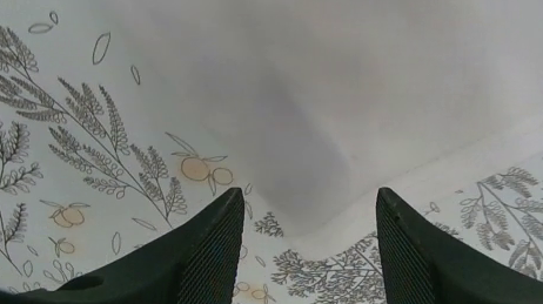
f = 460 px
Quick one: fingertip distance to the white cloth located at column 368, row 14?
around 2.4 inches
